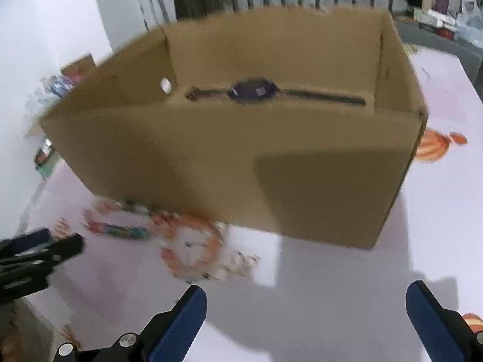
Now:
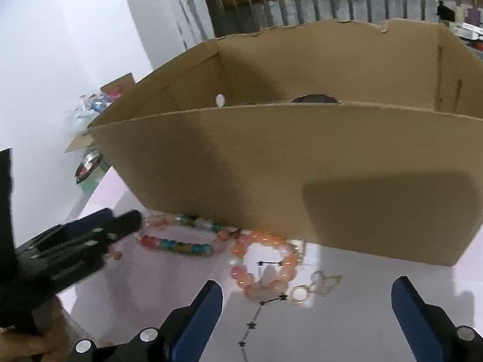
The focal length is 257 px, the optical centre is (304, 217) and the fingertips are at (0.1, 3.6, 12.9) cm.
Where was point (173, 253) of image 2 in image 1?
[115, 237]
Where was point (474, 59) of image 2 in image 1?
[400, 50]
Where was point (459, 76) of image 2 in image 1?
[388, 65]
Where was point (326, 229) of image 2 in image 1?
[254, 214]
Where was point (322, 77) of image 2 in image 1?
[264, 61]
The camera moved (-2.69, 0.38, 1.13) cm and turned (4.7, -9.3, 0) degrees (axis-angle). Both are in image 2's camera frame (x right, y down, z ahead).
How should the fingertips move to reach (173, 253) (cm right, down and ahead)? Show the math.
Match in image 1: (115, 237)
Lens distortion: too large to triangulate
Depth by eye ≈ 19.7 cm
Right of the camera ≈ -11.2 cm
Down from the camera ≈ 3.1 cm
From the fingertips = (right, down, depth) - fingertips = (-11.2, 3.1, 19.7) - (0.1, 3.6, 12.9) = (-11.3, -0.5, 6.8) cm
Between the fingers? no
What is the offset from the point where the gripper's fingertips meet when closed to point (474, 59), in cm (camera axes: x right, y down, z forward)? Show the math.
Match in image 1: (400, 50)
Lens distortion: too large to triangulate
Depth by eye ≈ 11.1 cm
Right of the camera ≈ 10.6 cm
Down from the camera ≈ -9.9 cm
From the fingertips = (right, down, depth) - fingertips = (10.6, -9.9, 11.1) - (0.1, 3.6, 12.9) = (10.5, -13.5, -1.8) cm
Between the fingers? no
